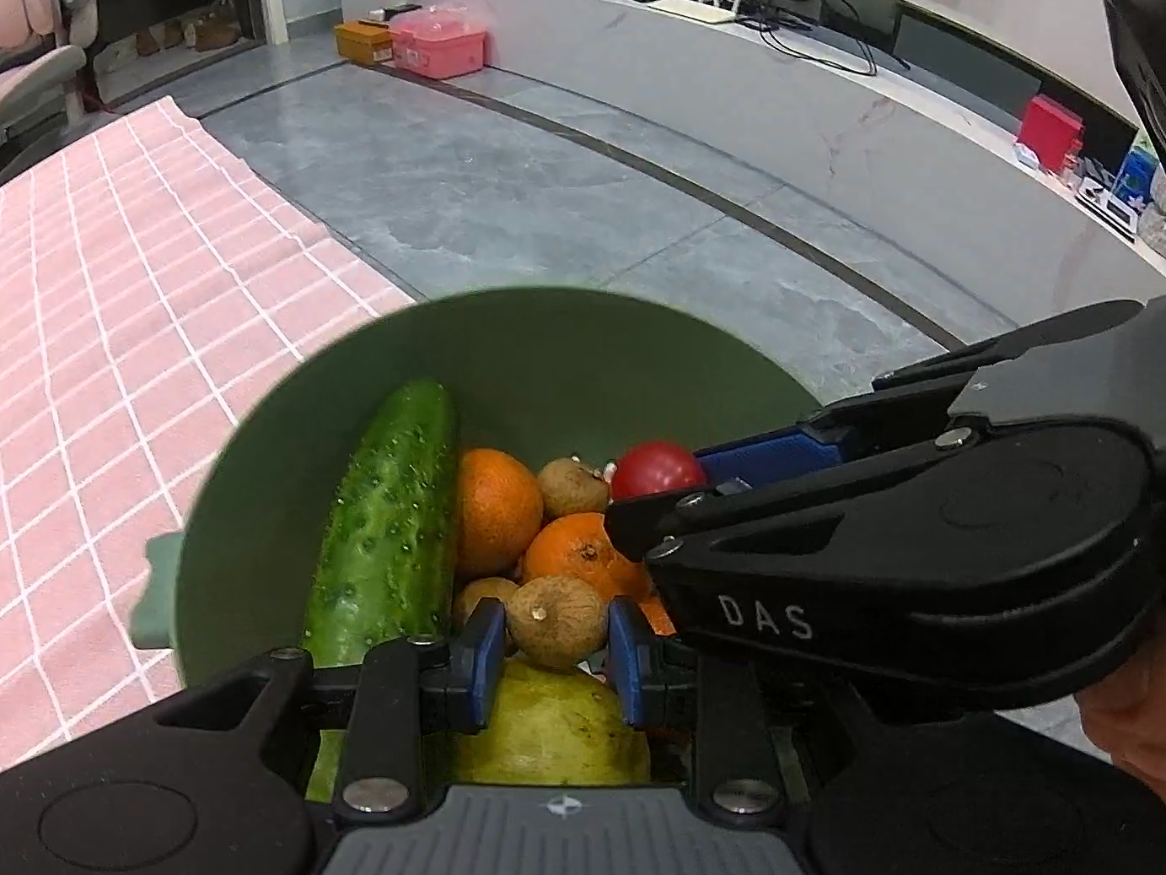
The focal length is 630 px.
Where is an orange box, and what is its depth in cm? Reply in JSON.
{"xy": [362, 39], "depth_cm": 170.6}
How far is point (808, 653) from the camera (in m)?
0.09
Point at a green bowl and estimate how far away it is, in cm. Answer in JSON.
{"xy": [255, 490], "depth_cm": 17.4}
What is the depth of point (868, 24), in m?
1.17
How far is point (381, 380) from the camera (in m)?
0.21
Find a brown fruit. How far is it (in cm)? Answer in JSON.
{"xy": [556, 621], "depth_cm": 14.9}
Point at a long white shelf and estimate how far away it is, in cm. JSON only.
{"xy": [814, 68], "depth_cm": 105.6}
